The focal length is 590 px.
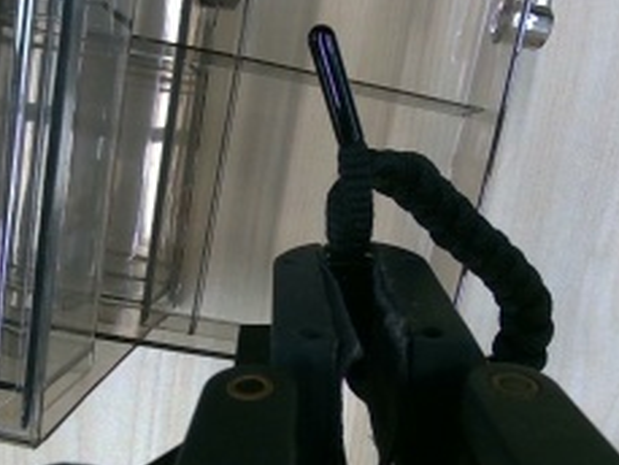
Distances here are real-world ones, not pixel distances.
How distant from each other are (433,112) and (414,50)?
0.021 meters

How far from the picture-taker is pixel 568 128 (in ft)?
0.653

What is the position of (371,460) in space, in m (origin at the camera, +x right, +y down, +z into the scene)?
(0.023, 0.084, 0.213)

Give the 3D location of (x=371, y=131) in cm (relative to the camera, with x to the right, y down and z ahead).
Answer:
(2.1, -3.4, 19.9)

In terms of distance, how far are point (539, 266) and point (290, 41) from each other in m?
0.114

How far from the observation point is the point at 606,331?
207mm

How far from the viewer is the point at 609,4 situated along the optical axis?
0.637 ft

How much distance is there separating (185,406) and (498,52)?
165mm

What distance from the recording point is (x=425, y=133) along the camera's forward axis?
0.199m

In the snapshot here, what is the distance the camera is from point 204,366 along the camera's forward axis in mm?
210

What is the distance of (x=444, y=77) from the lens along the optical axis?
19.7cm

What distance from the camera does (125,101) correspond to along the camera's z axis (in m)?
0.197

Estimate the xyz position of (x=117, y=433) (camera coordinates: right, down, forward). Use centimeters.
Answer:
(-7.1, 7.5, 21.4)

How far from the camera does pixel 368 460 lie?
214mm

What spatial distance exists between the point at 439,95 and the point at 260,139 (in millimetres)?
61

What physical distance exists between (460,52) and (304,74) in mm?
52

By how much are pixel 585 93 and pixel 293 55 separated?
0.098 metres

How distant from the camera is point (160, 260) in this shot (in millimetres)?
204
